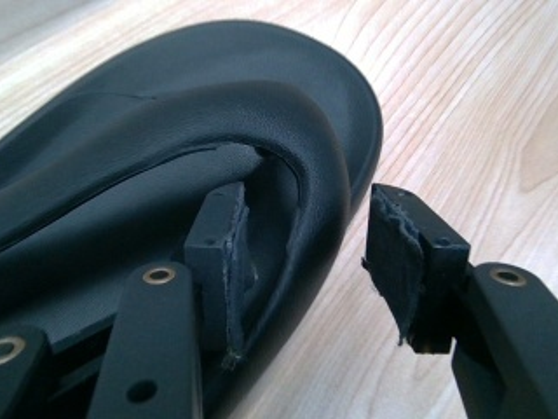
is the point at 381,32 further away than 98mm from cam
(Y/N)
Y.
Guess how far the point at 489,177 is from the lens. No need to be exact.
Roughly 19cm.
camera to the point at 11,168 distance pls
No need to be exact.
Roughly 13cm.
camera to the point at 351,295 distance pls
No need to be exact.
Roughly 15cm.
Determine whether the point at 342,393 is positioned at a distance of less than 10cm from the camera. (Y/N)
N.
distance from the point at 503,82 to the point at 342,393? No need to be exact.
Roughly 18cm.
